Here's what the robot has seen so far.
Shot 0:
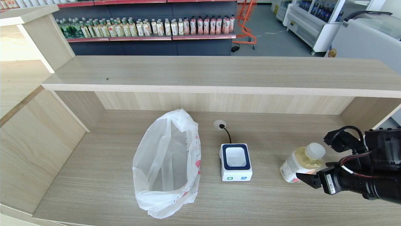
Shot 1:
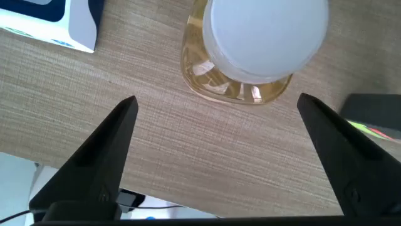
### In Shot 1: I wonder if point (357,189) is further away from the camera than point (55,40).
no

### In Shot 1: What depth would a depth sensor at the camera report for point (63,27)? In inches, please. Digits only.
7.3

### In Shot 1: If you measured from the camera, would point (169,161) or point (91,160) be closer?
point (91,160)

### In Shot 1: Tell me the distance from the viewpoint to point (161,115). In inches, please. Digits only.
10.0

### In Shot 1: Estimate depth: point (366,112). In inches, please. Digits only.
8.1

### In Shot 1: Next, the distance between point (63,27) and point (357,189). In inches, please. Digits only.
9.4

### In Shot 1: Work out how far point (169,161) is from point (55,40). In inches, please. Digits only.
7.2

